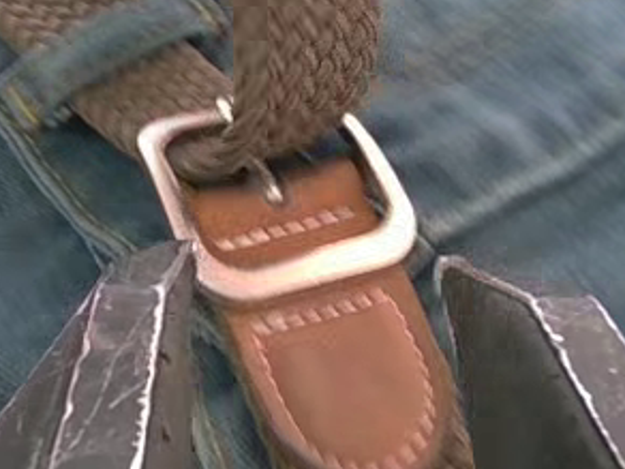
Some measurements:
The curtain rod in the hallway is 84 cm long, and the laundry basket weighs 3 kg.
Check whether the belt @ (287, 9) lies at a greater depth than pixel (153, 65). True or false?
false
Please report the distance between the lens and pixel (56, 243). In metres, please. Digits only.
0.157
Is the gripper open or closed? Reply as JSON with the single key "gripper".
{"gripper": "open"}
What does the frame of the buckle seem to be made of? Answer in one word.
Metal
Depth estimate for pixel (576, 18), please. In metres, please. Digits only.
0.189
Depth estimate for the buckle @ (279, 210), please. In metres, please. Digits only.
0.146
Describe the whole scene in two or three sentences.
A brown woven belt with a silvery buckle and a stitched brown tab lies across blue denim. Part of the woven strap is looped up through the buckle. Two dark, scuffed gripper jaws come in from the lower left and lower right.
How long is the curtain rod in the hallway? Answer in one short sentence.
The curtain rod is 84 cm long.
